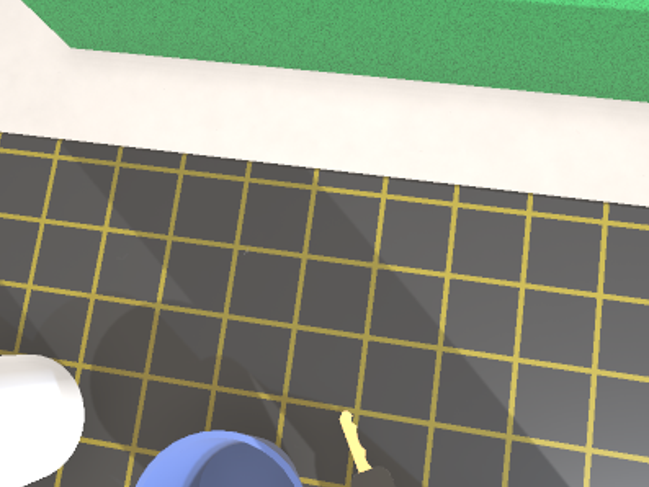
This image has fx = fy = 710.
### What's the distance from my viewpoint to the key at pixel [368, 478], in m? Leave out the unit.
0.379

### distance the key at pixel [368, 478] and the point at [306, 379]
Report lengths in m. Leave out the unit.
0.059

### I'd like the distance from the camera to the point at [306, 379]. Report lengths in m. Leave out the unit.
0.391

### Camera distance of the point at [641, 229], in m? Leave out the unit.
0.390

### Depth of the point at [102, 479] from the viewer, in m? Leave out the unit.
0.390

